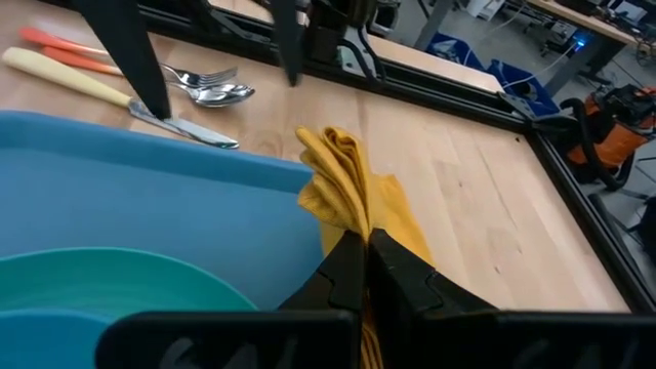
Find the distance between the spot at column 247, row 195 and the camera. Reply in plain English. Roughly 28.9 cm.
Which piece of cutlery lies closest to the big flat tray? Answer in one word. Knife
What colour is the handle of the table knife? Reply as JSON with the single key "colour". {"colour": "cream"}
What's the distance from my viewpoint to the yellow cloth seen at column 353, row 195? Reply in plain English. The yellow cloth seen at column 353, row 195 sits about 10.4 cm away.
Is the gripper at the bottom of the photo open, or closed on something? Closed, pinching a cloth
